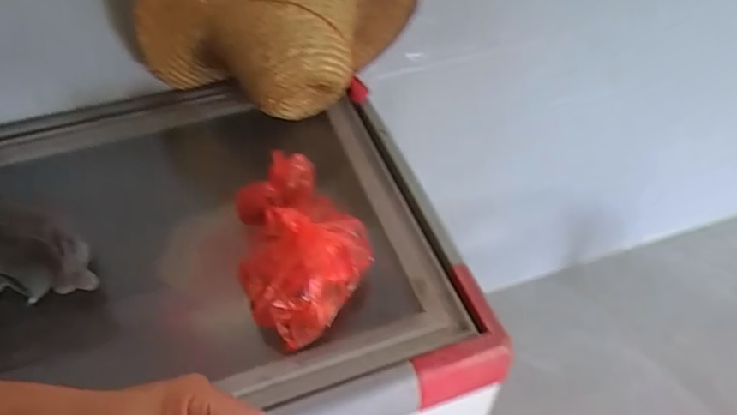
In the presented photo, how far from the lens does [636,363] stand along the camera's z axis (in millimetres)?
1309

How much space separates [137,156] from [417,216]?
0.420 meters

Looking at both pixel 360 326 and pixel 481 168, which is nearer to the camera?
pixel 360 326

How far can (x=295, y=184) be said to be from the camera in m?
0.578

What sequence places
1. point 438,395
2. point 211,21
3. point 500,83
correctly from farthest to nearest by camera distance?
1. point 500,83
2. point 211,21
3. point 438,395

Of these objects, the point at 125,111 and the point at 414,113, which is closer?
the point at 125,111

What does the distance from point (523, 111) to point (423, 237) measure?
0.675 metres

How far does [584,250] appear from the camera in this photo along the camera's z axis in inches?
59.71

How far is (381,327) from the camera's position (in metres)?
0.501

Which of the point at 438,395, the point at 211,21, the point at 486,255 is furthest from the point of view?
the point at 486,255

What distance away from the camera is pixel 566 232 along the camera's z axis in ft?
4.747

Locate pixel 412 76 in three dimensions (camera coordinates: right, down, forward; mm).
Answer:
(82, -242, 970)

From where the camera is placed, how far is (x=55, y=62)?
69.0 centimetres

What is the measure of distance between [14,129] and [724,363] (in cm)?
156.5

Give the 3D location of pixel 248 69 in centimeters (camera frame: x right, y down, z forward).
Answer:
(-14.9, -17.0, 64.7)

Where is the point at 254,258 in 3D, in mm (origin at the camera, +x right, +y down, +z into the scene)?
(-109, 49, 500)

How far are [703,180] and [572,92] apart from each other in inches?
22.23

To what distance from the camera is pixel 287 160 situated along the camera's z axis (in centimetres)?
57.5

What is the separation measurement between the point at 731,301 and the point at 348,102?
124.9cm

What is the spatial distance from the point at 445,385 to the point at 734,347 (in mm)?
1202

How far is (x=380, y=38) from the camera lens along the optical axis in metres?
0.811

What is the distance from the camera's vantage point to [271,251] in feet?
1.622

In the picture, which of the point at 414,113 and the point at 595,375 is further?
the point at 595,375
